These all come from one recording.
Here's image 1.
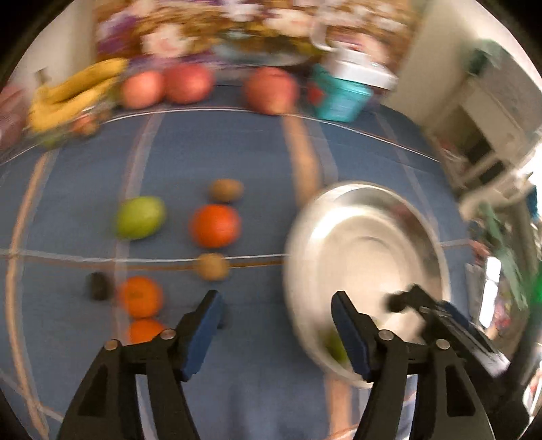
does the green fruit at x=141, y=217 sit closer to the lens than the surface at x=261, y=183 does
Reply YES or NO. YES
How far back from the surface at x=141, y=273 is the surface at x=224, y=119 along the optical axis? 8.5 cm
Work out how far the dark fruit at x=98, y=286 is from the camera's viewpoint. 13.1 cm
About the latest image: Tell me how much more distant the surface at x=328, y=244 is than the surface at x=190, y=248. 3.4 cm
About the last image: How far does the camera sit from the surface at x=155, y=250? 17.1 cm
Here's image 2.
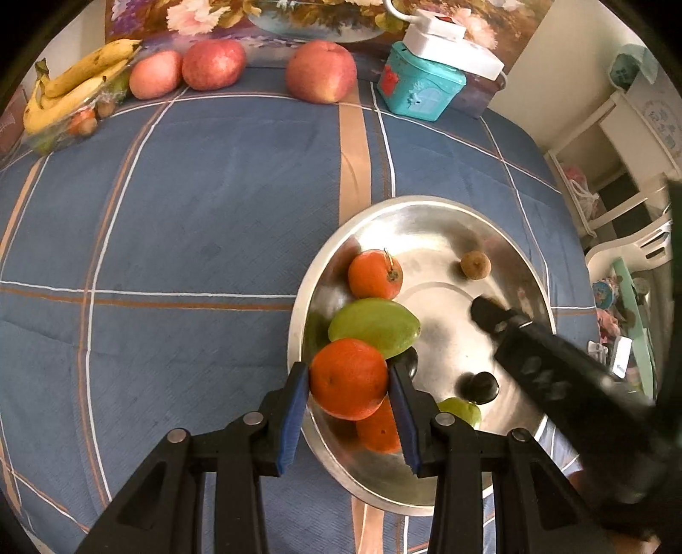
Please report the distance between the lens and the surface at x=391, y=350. 13.6 cm
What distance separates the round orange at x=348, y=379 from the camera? 10.7 cm
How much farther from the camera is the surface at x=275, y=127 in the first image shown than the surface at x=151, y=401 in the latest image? 13.4 cm
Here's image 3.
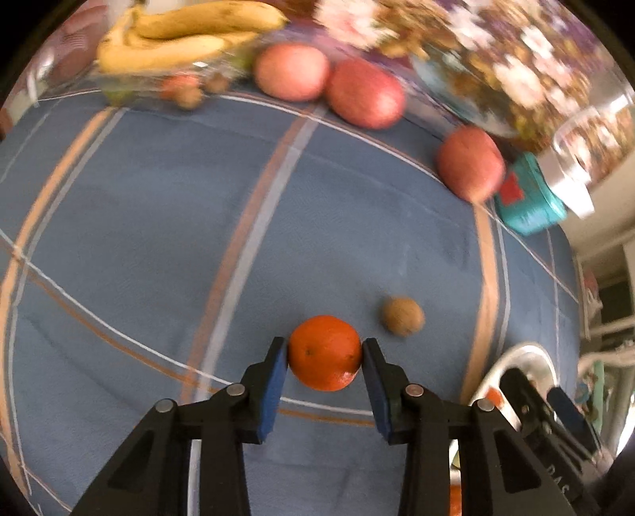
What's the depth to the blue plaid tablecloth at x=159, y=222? 13.0 cm
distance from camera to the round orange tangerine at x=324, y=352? 10.7 cm
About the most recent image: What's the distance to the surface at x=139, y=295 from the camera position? 11.7 cm
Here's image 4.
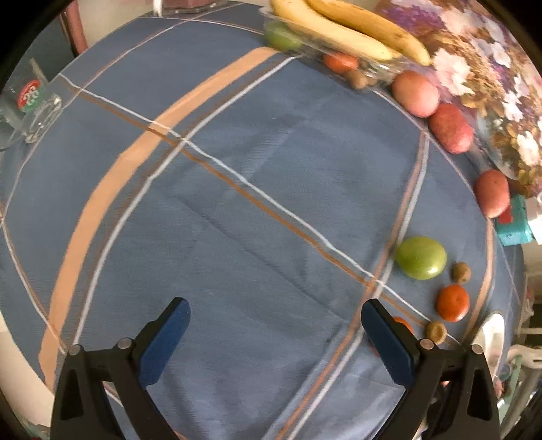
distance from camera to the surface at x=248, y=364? 12.2 cm
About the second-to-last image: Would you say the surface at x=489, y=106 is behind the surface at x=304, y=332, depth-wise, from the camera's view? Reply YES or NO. YES
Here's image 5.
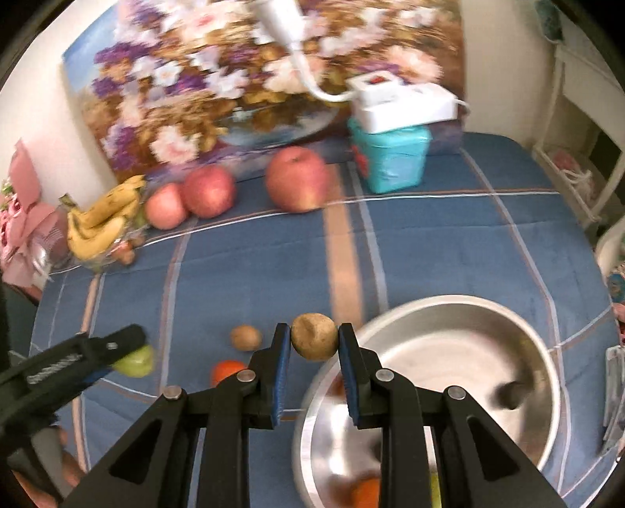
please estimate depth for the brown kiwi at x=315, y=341 10.8 cm
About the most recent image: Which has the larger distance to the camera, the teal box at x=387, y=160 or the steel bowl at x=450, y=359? the teal box
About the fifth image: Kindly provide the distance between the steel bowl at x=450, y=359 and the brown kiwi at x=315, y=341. 13.9 cm
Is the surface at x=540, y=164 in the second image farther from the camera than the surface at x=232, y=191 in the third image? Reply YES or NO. YES
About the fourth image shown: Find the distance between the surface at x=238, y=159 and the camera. 14.4 cm
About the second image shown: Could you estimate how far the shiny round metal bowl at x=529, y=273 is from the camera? 19.3 cm
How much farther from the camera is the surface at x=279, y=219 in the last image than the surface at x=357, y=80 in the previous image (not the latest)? 10.9 cm
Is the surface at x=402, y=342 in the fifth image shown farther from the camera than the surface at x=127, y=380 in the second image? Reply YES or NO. YES
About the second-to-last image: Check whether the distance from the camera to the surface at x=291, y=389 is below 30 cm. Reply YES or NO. YES
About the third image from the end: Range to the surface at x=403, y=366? 15.1 cm
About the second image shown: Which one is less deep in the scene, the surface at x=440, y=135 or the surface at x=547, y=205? the surface at x=440, y=135
